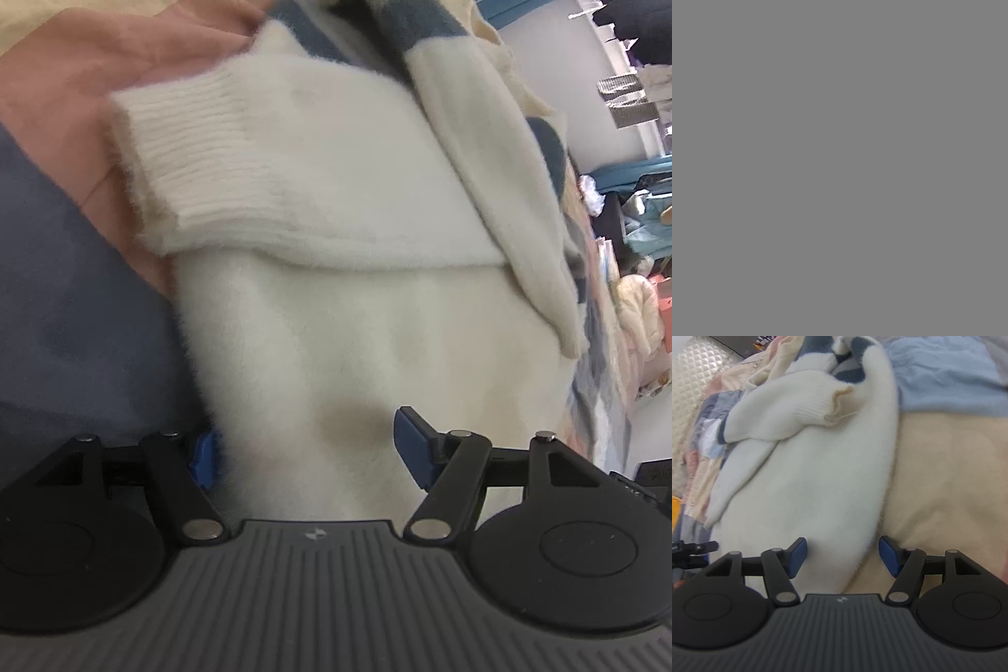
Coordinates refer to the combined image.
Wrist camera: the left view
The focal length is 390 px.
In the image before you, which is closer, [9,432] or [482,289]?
[9,432]

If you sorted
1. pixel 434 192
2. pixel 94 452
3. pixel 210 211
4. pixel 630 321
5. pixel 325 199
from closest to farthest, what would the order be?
pixel 94 452
pixel 210 211
pixel 325 199
pixel 434 192
pixel 630 321

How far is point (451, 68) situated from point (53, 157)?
284 millimetres

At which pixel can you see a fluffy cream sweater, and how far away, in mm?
[344, 319], 167 mm

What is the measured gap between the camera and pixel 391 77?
239mm

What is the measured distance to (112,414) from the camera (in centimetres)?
10.8

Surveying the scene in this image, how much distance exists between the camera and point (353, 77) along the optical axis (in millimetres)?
192

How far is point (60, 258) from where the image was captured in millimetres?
100

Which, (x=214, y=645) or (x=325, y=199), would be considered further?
(x=325, y=199)

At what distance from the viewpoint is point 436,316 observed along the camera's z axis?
0.715 ft

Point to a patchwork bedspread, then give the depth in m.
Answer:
(8,290), 0.086 m

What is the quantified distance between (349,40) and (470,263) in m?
0.183

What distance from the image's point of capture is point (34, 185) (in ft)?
0.305

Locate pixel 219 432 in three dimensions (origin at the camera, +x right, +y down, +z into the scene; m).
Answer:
(-0.040, 0.034, 0.127)

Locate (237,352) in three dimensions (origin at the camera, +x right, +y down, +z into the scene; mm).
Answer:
(-33, 6, 130)

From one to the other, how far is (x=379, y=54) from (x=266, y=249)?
21.4 cm

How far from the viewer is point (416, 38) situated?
22.7cm

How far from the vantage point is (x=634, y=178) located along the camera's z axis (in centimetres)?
166.5

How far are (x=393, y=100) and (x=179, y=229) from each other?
0.184 meters
